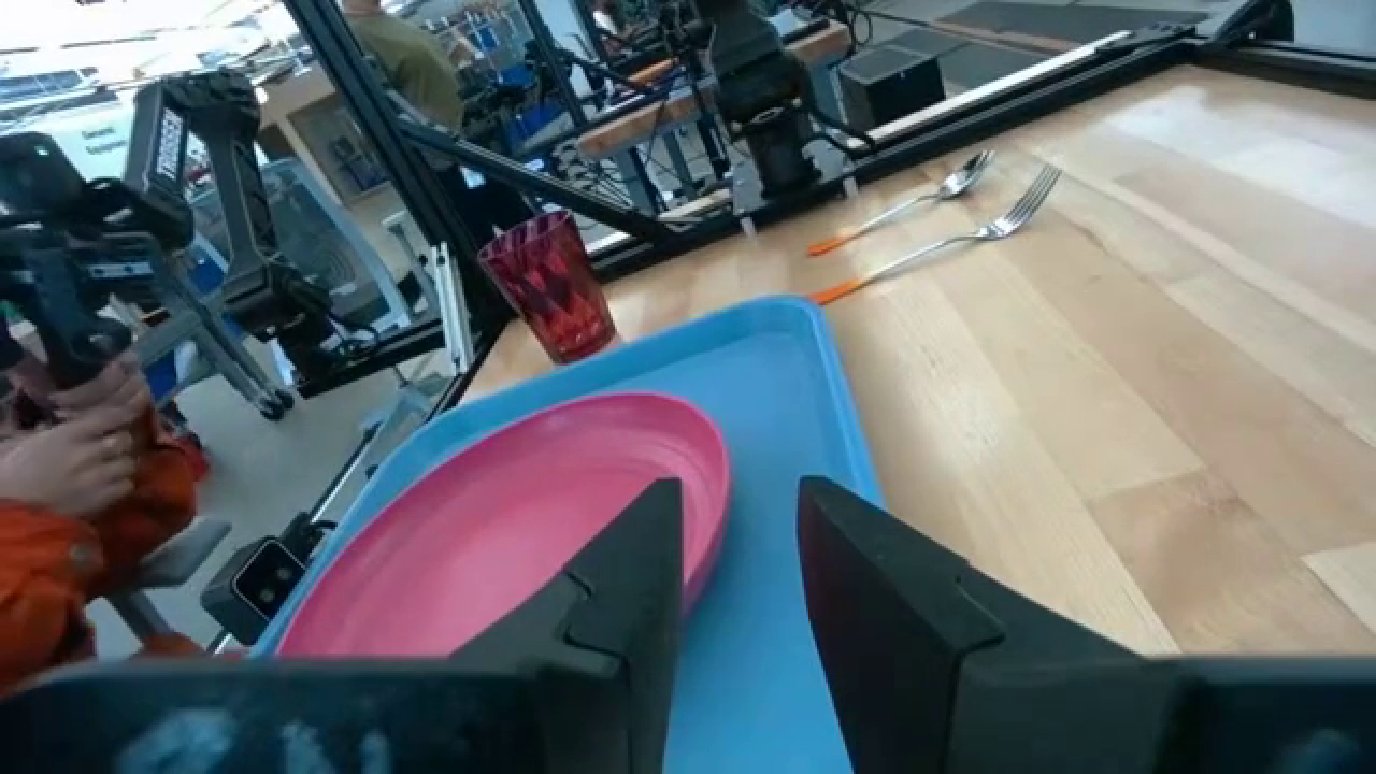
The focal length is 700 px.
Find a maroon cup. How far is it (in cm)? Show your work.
Pixel: (532, 259)
Edge pixels: (517, 308), (590, 272)
Span in pixels = √((590 − 517)² + (308 − 272)²) = 81 px
Actual span ≈ 7.2 cm
Distance from the camera = focal length × actual span ÷ span in pixels = 700 × 7.2 ÷ 81 = 62.2 cm
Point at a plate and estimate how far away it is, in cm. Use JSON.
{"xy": [469, 540], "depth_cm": 41.6}
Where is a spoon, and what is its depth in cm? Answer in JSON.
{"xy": [962, 179], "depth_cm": 59.1}
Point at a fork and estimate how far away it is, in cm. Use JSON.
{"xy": [1000, 226], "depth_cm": 50.4}
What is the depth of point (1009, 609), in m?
0.065
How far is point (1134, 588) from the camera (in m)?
0.248
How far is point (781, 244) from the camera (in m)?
0.647
